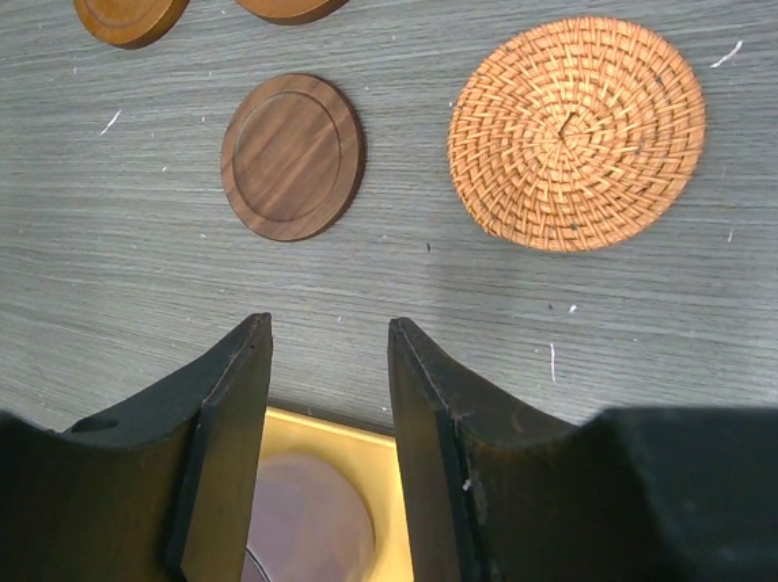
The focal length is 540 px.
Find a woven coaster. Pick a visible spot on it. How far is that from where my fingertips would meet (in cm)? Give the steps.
Where the fingertips would meet: pixel (328, 326), depth ≈ 14.9 cm
Woven coaster: pixel (577, 130), depth ≈ 21.8 cm
Ahead = object depth - fingertip depth = 21.8 - 14.9 = 6.9 cm
Right of the fingertips ≈ 10.2 cm
Down from the fingertips ≈ -7.2 cm
Straight-line distance = √(ahead² + right² + down²) = √(6.9² + 10.2² + (-7.2)²) = 14.3 cm
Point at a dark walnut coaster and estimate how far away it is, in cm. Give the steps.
Position in the image: (293, 144)
Edge pixels: (293, 75), (293, 240)
Apparent size = 240 - 75 = 165 px
Real size ≈ 8.8 cm
Distance = focal length · real size / apparent size = 540 · 8.8 / 165 = 28.8 cm
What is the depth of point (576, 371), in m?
0.23
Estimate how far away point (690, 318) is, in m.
0.21
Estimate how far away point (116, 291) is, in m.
0.36
